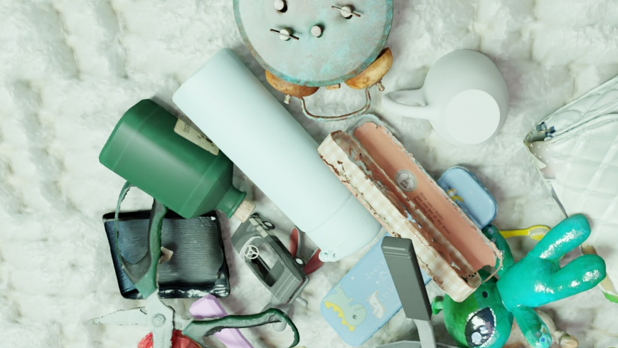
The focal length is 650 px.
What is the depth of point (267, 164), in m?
0.54
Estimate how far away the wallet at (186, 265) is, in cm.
64.0
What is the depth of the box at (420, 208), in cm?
57.0
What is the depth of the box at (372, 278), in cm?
62.4
